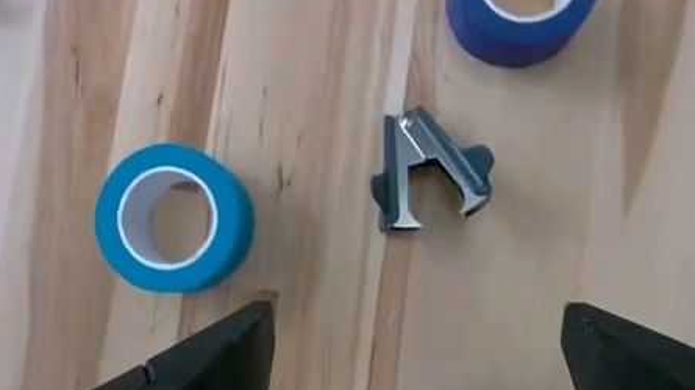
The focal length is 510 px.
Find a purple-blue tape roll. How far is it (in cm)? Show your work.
Pixel: (511, 41)
Edges: (447, 14), (588, 14)
Apparent span = 588 - 447 = 141 px
Physical span ~ 6.0 cm
Depth = focal length * physical span / apparent span = 510 * 6.0 / 141 = 21.7 cm
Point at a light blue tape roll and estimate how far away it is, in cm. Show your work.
Pixel: (160, 166)
Edges: (96, 218), (253, 218)
Apparent span = 253 - 96 = 157 px
Physical span ~ 6.4 cm
Depth = focal length * physical span / apparent span = 510 * 6.4 / 157 = 20.8 cm
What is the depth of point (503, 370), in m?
0.226
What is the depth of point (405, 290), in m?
0.229
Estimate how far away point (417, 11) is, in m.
0.238
